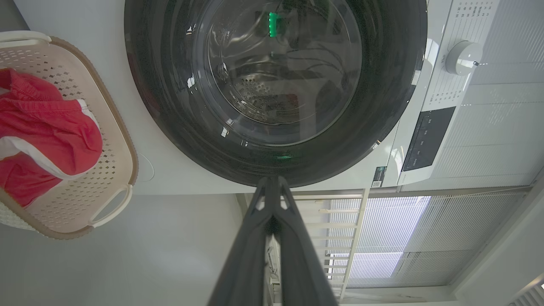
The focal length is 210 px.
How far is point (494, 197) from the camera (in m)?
1.724
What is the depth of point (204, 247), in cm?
112.2
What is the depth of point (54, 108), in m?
0.288
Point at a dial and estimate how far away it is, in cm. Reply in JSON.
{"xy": [463, 57], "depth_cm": 35.1}
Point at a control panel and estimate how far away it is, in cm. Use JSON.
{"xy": [424, 136], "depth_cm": 45.5}
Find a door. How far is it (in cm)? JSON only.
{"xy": [382, 106], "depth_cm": 37.5}
